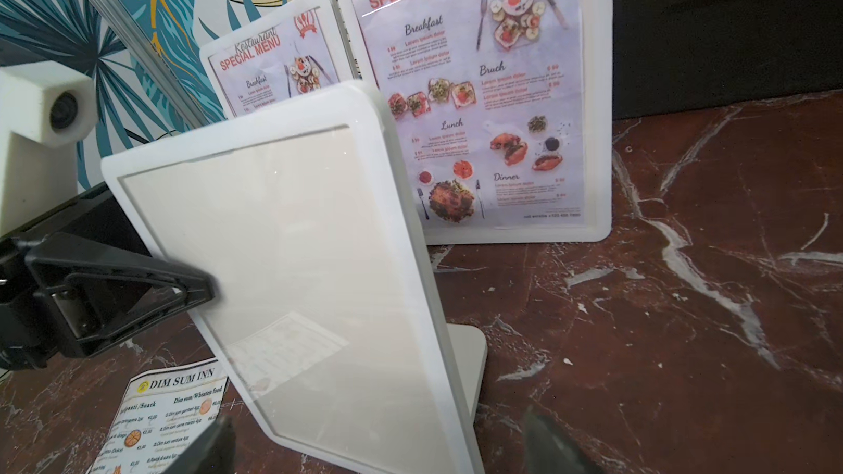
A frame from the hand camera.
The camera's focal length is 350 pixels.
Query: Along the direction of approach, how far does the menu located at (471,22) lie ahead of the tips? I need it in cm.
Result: About 20.4 cm along the axis.
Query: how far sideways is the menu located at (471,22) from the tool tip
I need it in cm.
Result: Roughly 6.0 cm right.
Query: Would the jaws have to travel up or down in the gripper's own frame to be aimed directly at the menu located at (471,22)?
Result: It's up in the gripper's frame.
